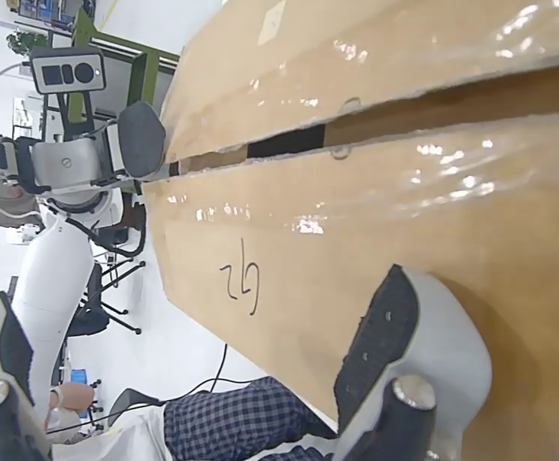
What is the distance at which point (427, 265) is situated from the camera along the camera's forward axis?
0.367 feet

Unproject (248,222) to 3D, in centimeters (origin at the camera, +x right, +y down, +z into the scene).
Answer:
(-1.8, -0.4, 19.3)

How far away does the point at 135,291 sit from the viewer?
282.5 centimetres

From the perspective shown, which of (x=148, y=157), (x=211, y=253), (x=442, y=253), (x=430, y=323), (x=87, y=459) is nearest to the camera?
(x=430, y=323)

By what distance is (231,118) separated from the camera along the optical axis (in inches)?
8.36

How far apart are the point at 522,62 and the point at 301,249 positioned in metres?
0.092

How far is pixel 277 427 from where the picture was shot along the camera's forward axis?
2.477ft

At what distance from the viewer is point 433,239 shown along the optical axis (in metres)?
0.110

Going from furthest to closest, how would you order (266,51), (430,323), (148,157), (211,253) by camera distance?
(148,157) > (211,253) > (266,51) > (430,323)

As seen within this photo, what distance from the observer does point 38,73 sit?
0.305 meters

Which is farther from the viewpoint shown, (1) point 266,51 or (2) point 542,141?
(1) point 266,51

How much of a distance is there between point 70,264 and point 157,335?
2.180 m

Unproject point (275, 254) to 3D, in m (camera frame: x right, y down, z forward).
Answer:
(-0.003, 0.012, 0.174)

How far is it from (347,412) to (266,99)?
149 mm

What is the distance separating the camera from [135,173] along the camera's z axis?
0.288 metres

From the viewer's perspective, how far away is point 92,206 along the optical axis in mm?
363

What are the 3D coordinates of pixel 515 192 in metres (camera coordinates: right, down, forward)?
(0.054, -0.008, 0.094)

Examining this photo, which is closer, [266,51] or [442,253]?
[442,253]

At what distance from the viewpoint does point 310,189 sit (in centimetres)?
15.3

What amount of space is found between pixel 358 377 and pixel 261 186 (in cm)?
11.6

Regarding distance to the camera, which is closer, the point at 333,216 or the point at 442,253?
the point at 442,253

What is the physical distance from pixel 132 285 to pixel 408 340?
3.137m

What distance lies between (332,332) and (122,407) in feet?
3.337
